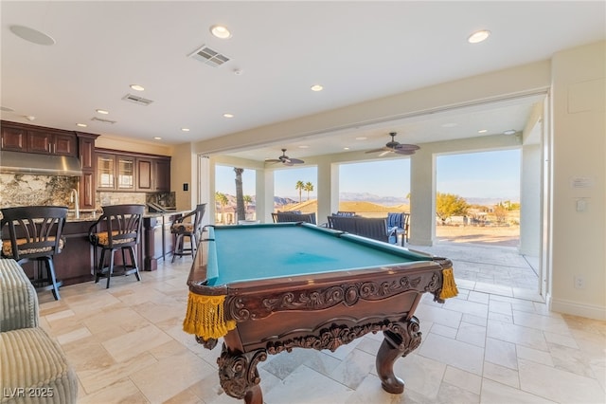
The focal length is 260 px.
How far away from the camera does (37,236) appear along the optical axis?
302 centimetres

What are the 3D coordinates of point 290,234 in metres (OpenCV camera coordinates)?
(-0.13, 0.34, 2.70)

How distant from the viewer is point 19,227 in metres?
3.06

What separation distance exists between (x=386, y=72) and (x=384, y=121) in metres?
0.92

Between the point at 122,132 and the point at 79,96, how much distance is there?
2.22 metres

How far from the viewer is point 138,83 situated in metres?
3.23

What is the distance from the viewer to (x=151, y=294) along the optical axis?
320 centimetres

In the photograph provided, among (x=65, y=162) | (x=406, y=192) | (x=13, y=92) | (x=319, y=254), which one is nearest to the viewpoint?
(x=319, y=254)

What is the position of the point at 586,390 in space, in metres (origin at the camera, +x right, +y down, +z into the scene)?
(1.73, 1.14, 1.59)

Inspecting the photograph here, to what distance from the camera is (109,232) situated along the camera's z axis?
3434 mm

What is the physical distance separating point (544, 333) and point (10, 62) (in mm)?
5638

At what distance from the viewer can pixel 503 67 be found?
286cm

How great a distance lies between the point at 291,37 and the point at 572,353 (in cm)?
336

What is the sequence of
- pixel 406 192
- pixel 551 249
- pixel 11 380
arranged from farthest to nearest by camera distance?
pixel 406 192, pixel 551 249, pixel 11 380

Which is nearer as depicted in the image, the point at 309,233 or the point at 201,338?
the point at 201,338

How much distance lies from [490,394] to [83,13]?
3821 mm

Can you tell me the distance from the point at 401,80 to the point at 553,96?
1497 millimetres

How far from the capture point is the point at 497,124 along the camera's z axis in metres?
4.93

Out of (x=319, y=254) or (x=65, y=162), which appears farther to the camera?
(x=65, y=162)

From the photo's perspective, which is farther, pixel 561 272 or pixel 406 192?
pixel 406 192

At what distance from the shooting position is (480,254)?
549 centimetres

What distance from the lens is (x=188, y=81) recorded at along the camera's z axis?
3.16m

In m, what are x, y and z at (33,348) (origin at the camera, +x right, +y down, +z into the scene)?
(-1.18, 0.64, 1.14)
